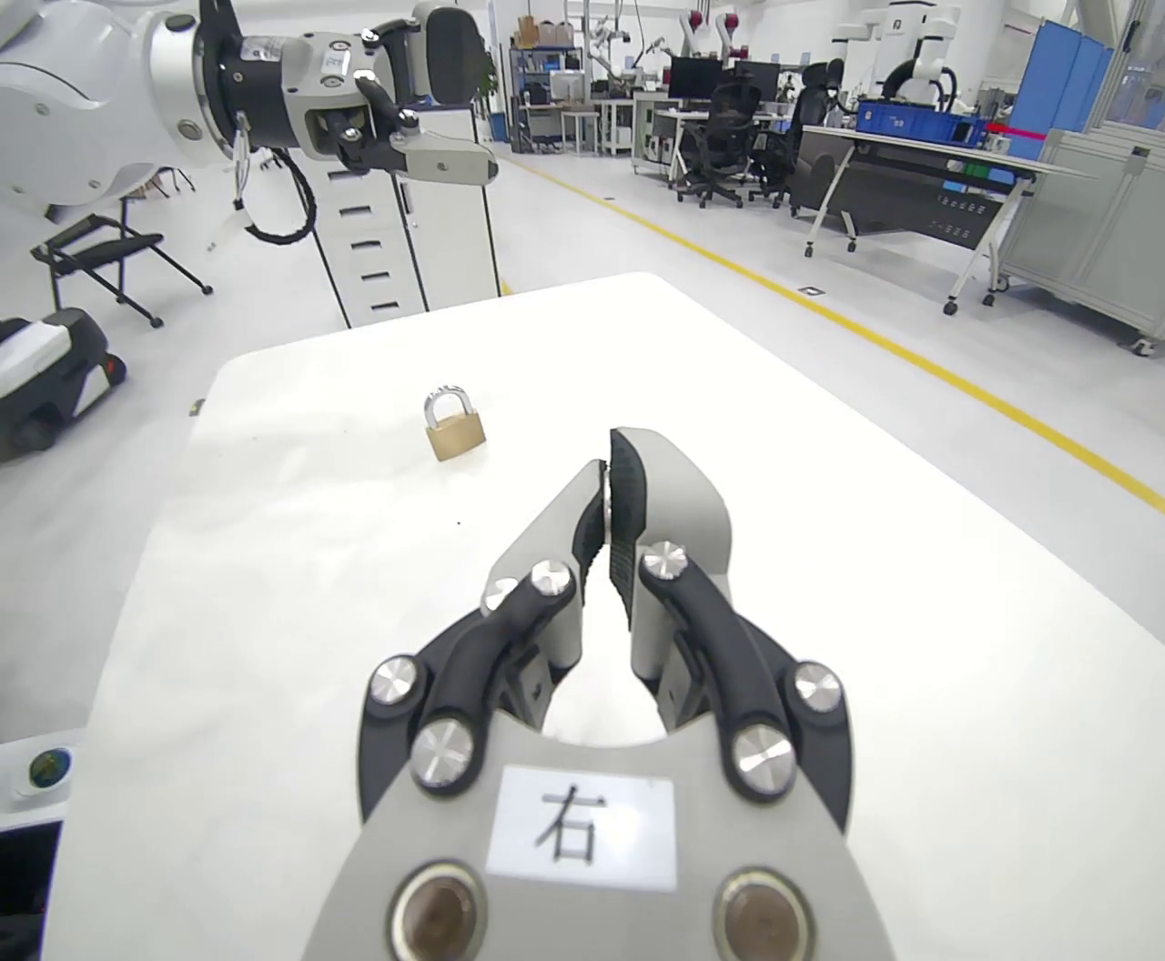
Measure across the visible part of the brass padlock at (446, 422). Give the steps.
True span ≈ 4.2 cm
Edges: (427, 429), (476, 411)
Span in pixels = sqrt((476 - 427)^2 + (429 - 411)^2) = 52 px
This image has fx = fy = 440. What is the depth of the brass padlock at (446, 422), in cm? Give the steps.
Depth = focal length * true span / span in pixels = 440 * 4.2 / 52 = 35.5 cm
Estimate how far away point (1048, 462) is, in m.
1.276
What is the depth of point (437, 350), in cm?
51.9
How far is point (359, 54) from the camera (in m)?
0.229
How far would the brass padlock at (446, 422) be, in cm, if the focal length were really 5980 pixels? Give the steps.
Depth = focal length * true span / span in pixels = 5980 * 4.2 / 52 = 483.0 cm
